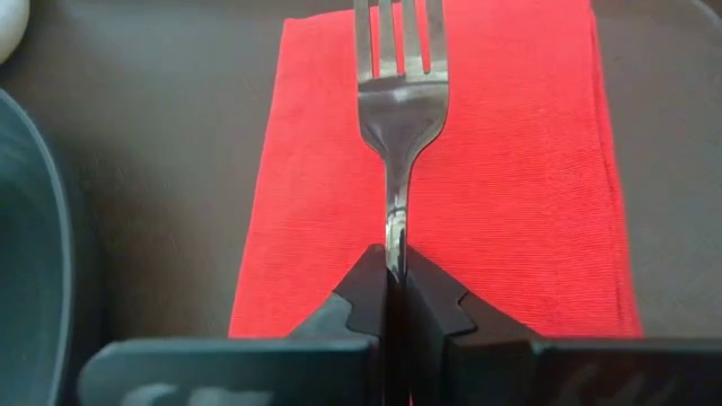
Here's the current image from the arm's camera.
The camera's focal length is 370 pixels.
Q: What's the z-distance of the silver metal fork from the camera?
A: Close to 99 millimetres.
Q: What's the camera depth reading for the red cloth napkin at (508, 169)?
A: 110 millimetres from the camera.
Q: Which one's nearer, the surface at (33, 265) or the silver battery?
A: The camera can't see the silver battery from here.
